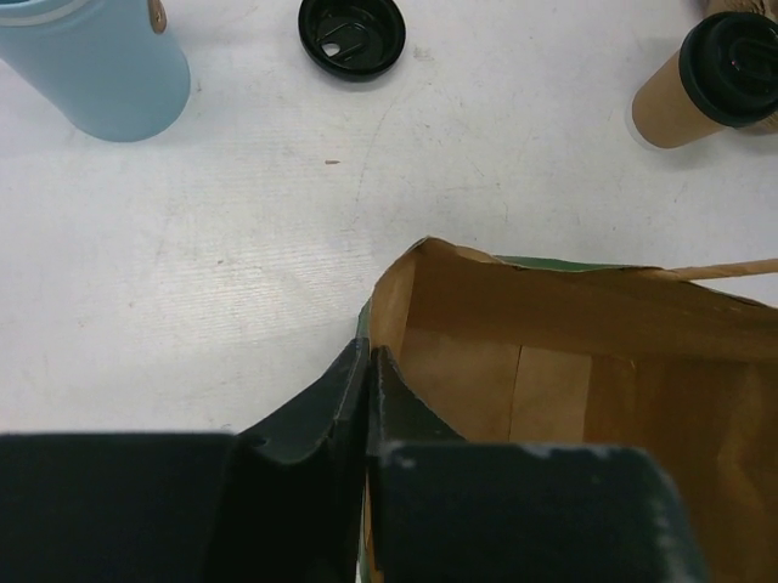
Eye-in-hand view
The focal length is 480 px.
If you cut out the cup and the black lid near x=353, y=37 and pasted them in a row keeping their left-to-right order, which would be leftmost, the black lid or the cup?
the black lid

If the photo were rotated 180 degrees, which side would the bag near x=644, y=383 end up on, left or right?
left

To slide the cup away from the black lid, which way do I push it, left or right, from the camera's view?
right

